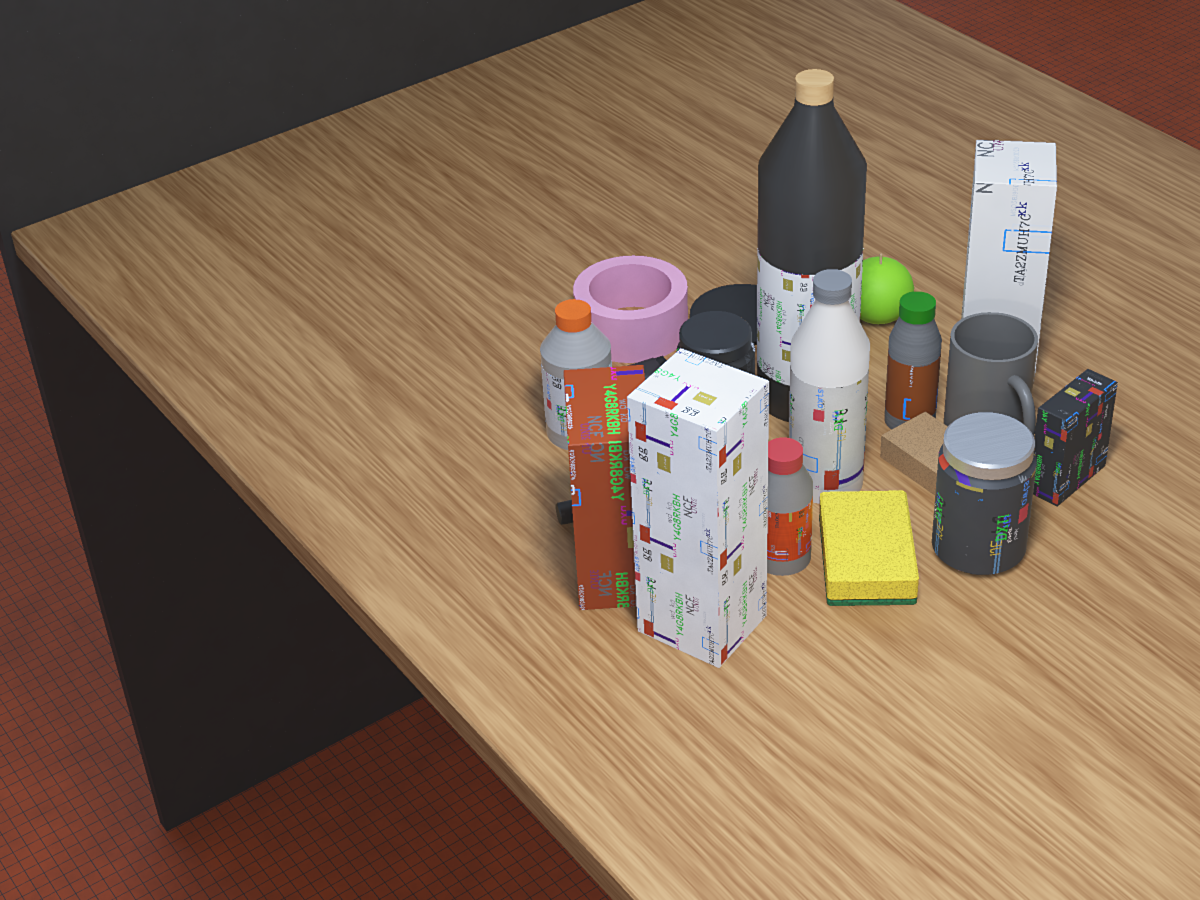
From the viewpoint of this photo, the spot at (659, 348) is 5.8 ft away.
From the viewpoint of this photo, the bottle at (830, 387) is 5.1 ft away.
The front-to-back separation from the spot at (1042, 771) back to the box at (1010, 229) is 0.9 ft.
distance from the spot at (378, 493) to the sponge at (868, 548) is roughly 1.4 ft
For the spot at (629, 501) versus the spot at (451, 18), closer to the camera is the spot at (629, 501).
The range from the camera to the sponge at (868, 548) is 5.0 ft.
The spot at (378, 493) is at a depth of 5.4 ft.
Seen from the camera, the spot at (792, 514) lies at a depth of 5.0 ft.
